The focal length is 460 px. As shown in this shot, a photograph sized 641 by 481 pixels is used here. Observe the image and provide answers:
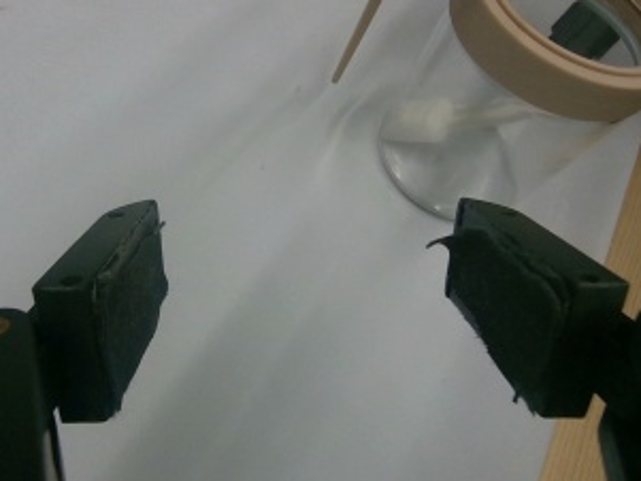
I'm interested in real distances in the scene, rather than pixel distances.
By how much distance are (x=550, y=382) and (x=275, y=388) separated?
0.113 m

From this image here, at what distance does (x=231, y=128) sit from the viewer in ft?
0.721

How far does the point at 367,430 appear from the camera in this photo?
175 mm

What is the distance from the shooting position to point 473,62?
6.14 inches

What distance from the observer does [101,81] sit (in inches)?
8.35

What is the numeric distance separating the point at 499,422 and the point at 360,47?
0.207 metres

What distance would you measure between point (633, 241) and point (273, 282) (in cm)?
20.9

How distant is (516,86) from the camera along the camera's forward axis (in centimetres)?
15.1

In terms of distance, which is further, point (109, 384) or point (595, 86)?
point (595, 86)

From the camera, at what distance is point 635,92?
0.149 m

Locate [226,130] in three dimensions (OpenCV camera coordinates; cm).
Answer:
(-4.5, -5.3, 21.9)

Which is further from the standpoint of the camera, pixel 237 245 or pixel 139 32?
pixel 139 32

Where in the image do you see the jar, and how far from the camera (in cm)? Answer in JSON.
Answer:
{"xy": [463, 154], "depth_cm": 20.4}

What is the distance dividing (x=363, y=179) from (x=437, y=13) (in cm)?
15.1

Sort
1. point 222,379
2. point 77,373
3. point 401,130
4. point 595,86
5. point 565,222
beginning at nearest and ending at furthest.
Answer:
point 77,373 → point 595,86 → point 222,379 → point 401,130 → point 565,222

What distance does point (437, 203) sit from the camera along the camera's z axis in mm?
228

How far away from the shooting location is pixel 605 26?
18.5 cm

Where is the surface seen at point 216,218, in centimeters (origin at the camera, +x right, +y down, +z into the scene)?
(-4.5, -1.0, 19.7)
